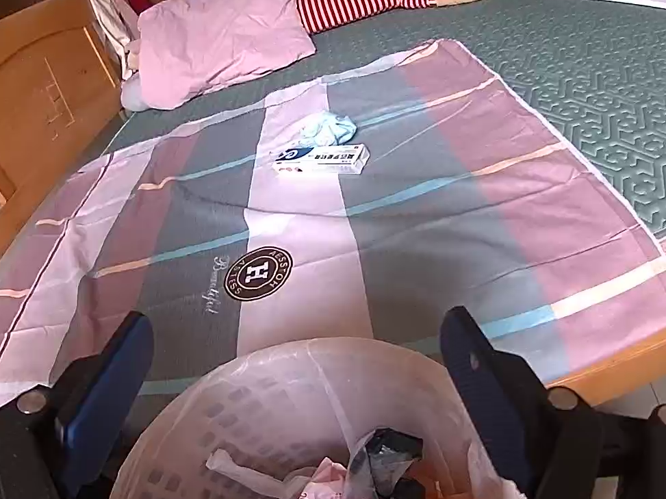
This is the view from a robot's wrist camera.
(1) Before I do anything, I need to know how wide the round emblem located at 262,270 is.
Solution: 8.2 centimeters or so.
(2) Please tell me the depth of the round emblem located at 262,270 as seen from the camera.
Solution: 46.1 centimeters from the camera.
